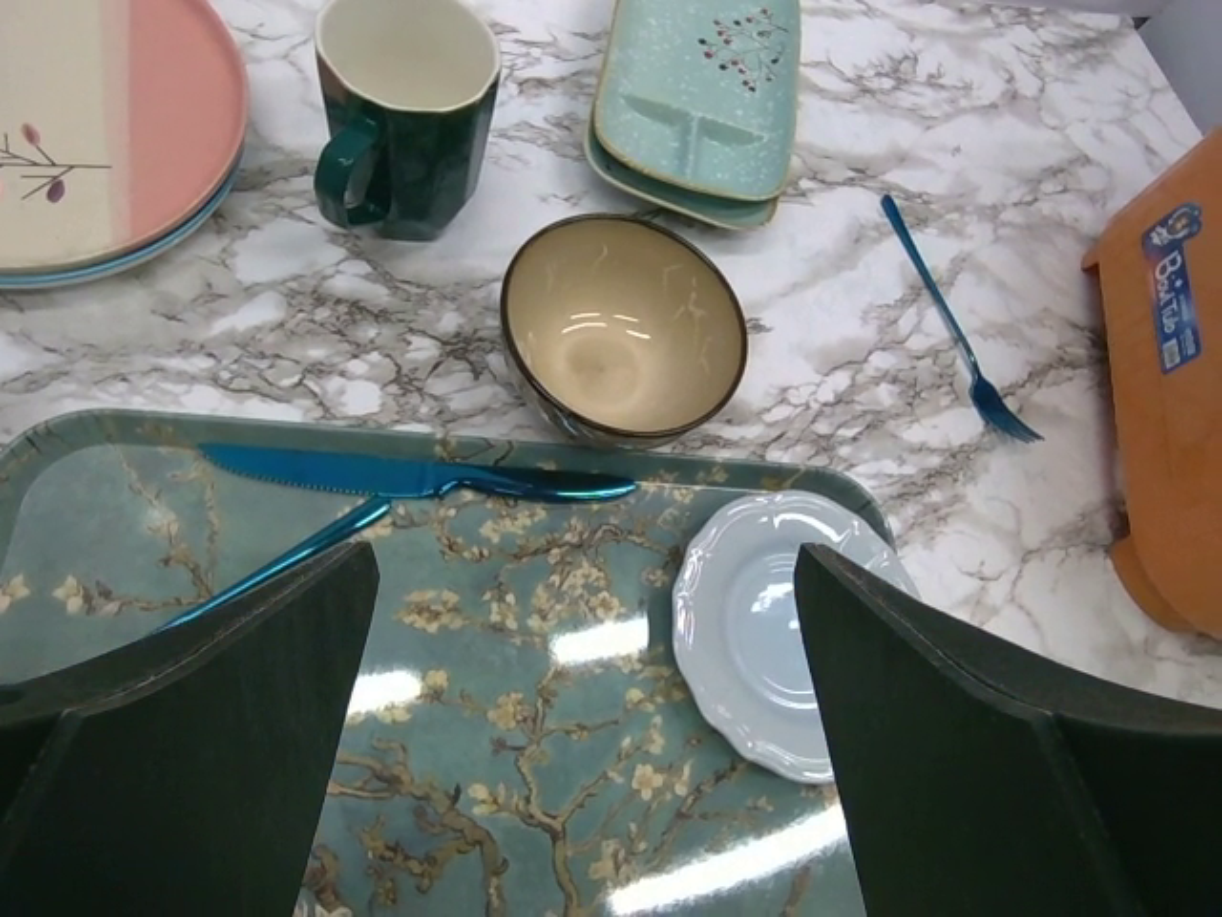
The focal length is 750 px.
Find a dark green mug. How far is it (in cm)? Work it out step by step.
Pixel: (409, 67)
Edges: (330, 119), (490, 121)
Apparent size = √((490 − 330)² + (121 − 119)²) = 160 px
True size ≈ 7.5 cm
Distance from the camera = focal length × true size / apparent size = 750 × 7.5 / 160 = 35.2 cm
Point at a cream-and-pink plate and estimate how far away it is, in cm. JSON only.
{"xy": [121, 90], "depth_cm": 39.4}
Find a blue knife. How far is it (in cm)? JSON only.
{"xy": [346, 472], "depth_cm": 36.9}
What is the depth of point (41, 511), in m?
0.330
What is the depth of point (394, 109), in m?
0.329
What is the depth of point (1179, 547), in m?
0.442
